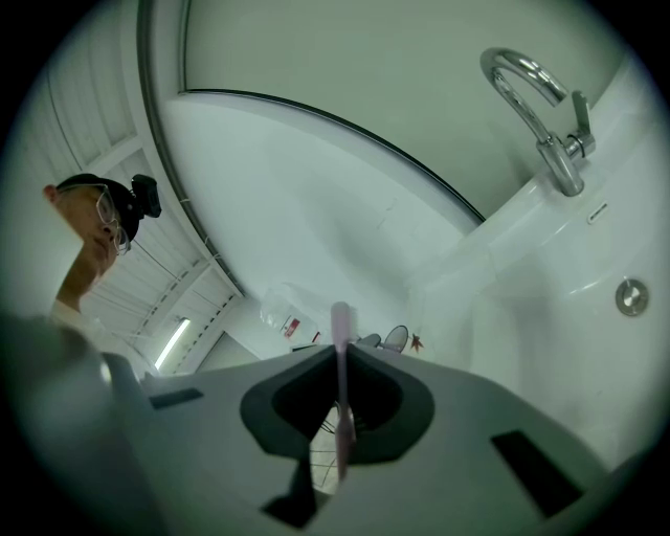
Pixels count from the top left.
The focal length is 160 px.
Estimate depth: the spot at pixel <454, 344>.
Around 258 millimetres
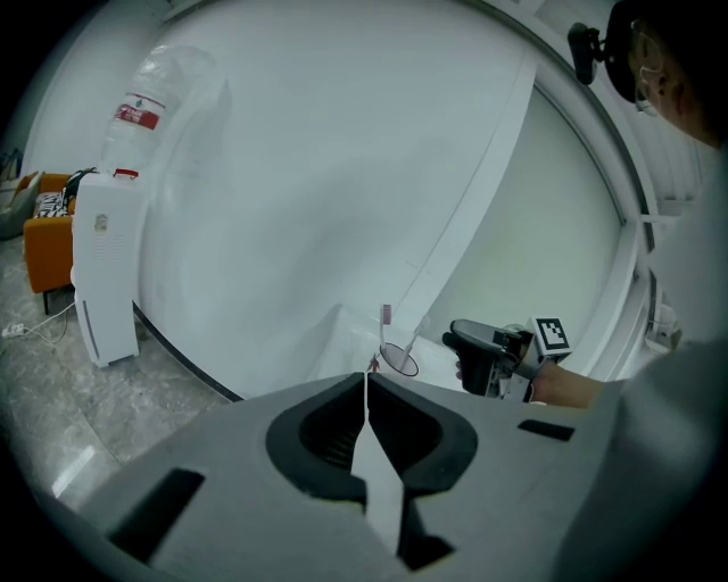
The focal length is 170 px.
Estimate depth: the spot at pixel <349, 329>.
Around 463 millimetres
